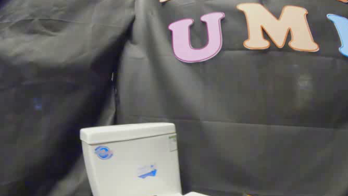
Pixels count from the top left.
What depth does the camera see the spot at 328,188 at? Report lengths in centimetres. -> 41.2 centimetres
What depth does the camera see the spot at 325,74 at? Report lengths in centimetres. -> 51.6 centimetres
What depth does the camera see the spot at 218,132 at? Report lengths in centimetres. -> 71.2 centimetres
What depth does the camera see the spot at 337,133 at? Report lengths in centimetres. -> 46.6 centimetres
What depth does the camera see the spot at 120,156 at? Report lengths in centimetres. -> 45.5 centimetres
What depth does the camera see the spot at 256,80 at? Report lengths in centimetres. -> 66.6 centimetres
